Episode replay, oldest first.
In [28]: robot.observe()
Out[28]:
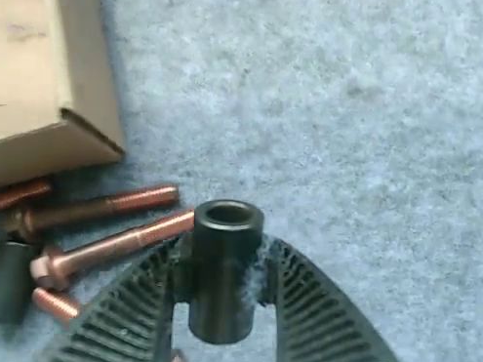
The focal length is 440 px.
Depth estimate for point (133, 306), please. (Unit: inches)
3.8 inches.
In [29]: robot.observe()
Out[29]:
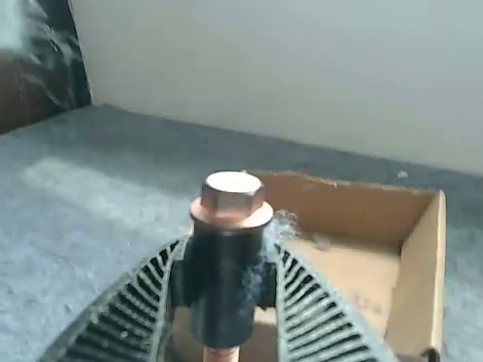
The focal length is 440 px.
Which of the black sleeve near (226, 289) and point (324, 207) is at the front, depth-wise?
The black sleeve near (226, 289).
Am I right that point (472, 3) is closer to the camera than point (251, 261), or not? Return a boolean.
False
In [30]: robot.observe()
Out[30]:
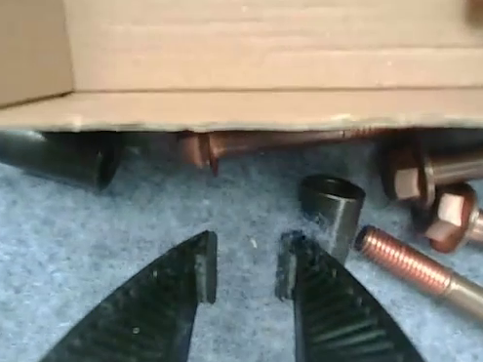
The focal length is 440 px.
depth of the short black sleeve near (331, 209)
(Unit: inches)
4.8 inches.
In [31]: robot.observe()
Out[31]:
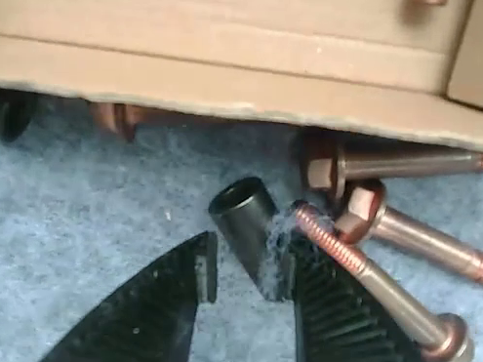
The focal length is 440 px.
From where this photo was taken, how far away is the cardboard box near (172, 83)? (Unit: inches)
3.5 inches.
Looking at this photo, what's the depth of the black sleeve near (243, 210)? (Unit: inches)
4.4 inches.
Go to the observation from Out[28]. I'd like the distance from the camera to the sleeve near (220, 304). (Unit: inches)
4.5 inches.
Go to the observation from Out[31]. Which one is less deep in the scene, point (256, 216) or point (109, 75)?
Point (109, 75).
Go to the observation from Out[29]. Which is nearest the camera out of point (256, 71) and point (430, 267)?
Point (430, 267).
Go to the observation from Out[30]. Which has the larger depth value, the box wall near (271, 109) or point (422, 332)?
Point (422, 332).
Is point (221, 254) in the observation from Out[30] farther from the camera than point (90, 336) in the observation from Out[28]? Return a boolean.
True
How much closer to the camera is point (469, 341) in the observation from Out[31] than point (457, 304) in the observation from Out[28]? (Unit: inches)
1.4 inches.
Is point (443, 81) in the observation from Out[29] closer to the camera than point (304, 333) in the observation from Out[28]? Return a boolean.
False
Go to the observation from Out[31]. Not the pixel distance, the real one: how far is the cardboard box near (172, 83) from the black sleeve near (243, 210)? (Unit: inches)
1.6 inches.
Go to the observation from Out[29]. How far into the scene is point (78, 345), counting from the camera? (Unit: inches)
3.3 inches.
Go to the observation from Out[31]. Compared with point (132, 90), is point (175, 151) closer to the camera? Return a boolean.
False
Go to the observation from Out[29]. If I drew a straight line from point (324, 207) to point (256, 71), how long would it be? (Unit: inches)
9.7 inches.
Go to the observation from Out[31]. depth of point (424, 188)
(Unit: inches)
5.1 inches.
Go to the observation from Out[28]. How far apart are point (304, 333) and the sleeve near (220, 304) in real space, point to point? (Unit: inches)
1.2 inches.
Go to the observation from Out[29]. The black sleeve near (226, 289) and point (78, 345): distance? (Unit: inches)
1.5 inches.
